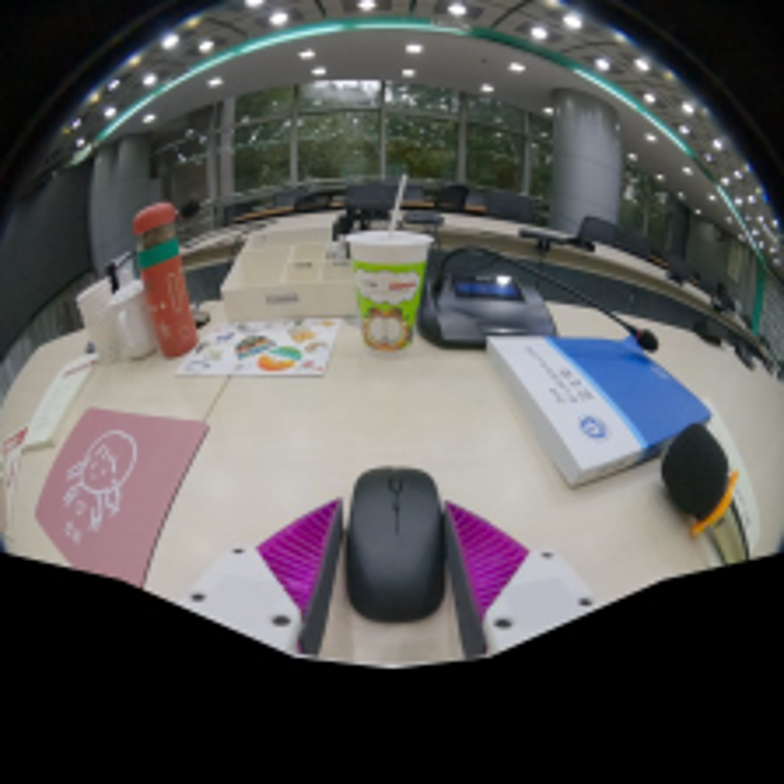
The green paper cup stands 13.4 cm high.
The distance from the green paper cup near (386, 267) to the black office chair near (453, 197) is 255.5 cm.
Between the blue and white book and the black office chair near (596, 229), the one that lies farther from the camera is the black office chair.
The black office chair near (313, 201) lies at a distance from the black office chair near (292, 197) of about 172.1 cm.
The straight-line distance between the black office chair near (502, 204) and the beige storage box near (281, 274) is 291.2 cm.
